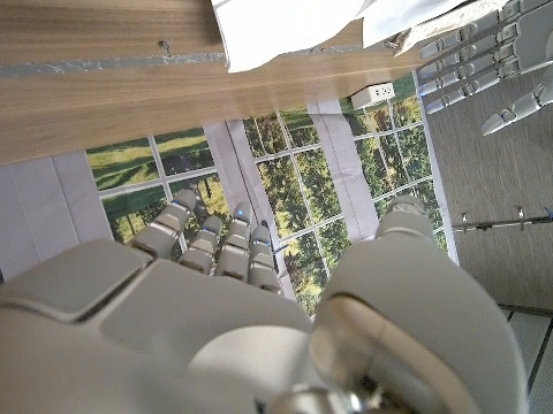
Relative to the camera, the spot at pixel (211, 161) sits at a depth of 58.5 cm.
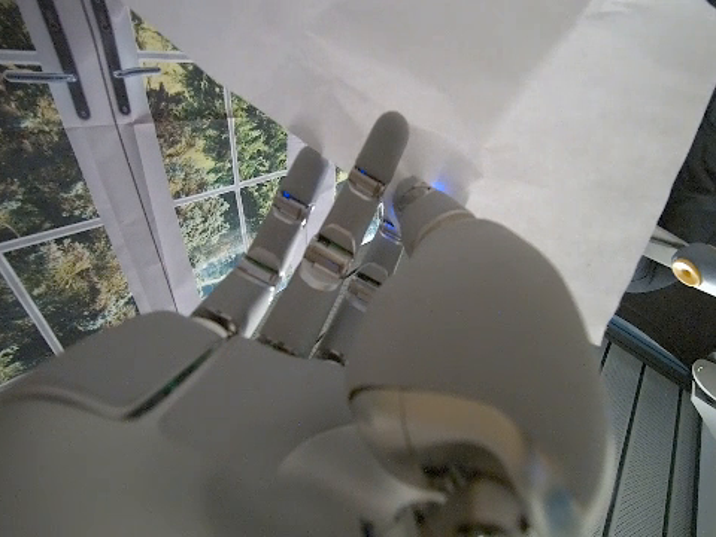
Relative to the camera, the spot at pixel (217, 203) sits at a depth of 64.3 cm.
